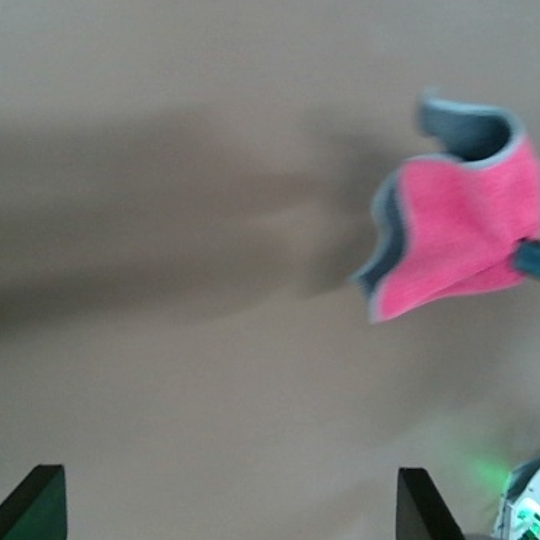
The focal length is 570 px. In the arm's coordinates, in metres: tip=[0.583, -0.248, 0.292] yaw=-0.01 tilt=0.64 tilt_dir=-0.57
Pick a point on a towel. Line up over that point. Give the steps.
Towel: pixel (454, 210)
Where the gripper would land: (30, 218)
Gap right in the picture ≈ 0.292 m
Gap up in the picture ≈ -0.016 m
Picture right, in the arm's axes = (cos(yaw), sin(yaw)) = (cos(-0.01), sin(-0.01)) = (1.000, -0.010)
Picture up, in the arm's axes = (-sin(yaw), cos(yaw)) = (0.010, 1.000)
Move = gap right · picture right + gap up · picture up = 0.292 · (1.000, -0.010) + (-0.016) · (0.010, 1.000) = (0.292, -0.019) m
Goal = tip + move = (0.583, -0.248) + (0.292, -0.019) = (0.875, -0.267) m
Distance to move = √(0.292² + (-0.019)²) = 0.293 m
Lined up to begin with (within 0.02 m)? 0.293 ≥ 0.02, so no
